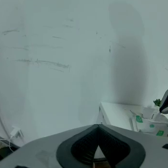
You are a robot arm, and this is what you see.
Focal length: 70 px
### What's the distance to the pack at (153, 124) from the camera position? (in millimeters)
around 138 millimeters

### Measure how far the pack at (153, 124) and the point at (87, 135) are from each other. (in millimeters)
around 223 millimeters

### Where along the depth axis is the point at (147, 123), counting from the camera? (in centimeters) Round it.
around 15 centimeters

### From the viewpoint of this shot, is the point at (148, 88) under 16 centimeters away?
nope

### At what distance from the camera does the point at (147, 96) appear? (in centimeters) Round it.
around 35 centimeters

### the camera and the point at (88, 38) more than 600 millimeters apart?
nope

